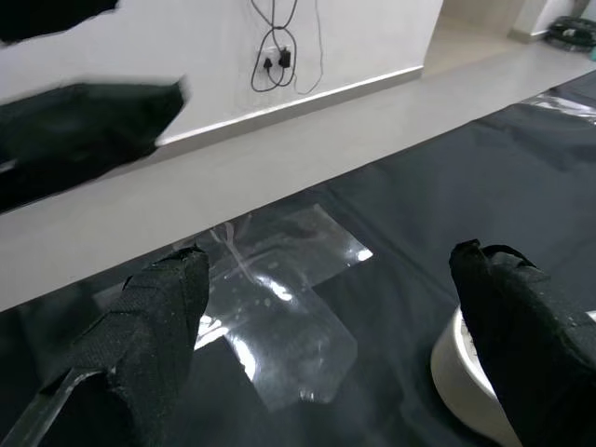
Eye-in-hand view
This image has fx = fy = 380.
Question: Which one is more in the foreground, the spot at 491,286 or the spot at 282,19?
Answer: the spot at 491,286

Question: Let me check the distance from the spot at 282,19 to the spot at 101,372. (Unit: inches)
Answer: around 52.4 in

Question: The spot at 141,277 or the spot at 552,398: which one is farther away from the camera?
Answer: the spot at 141,277

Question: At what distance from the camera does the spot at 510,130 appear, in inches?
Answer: around 21.2 in

